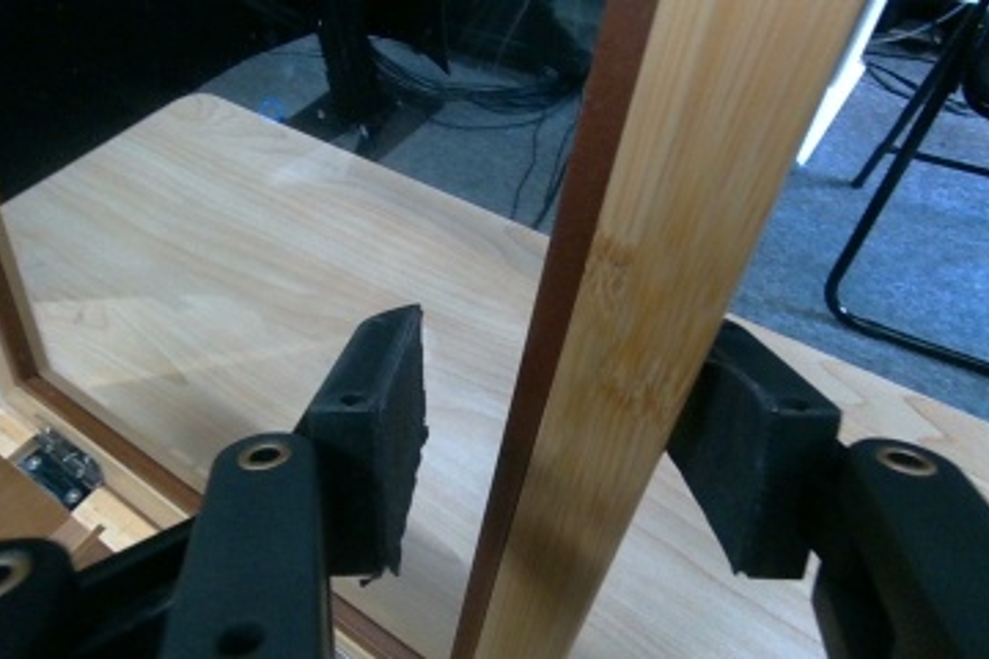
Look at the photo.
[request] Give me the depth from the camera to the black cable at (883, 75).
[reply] Maybe 1.482m.
